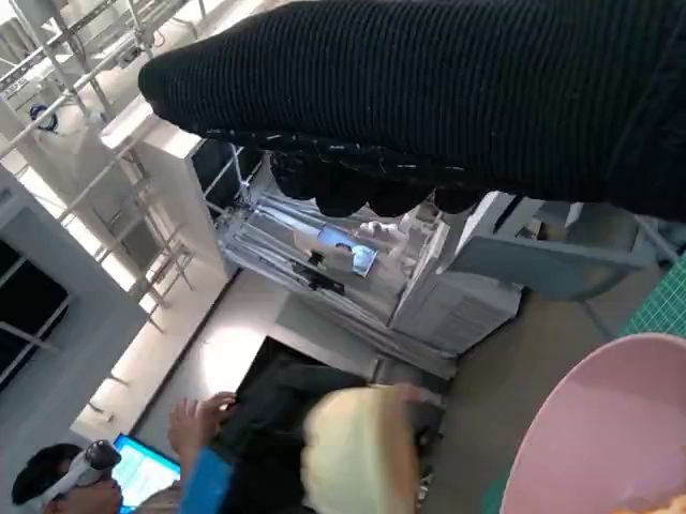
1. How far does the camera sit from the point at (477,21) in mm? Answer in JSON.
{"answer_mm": 64}
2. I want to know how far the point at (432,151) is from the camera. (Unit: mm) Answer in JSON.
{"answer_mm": 71}
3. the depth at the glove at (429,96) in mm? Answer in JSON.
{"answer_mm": 68}
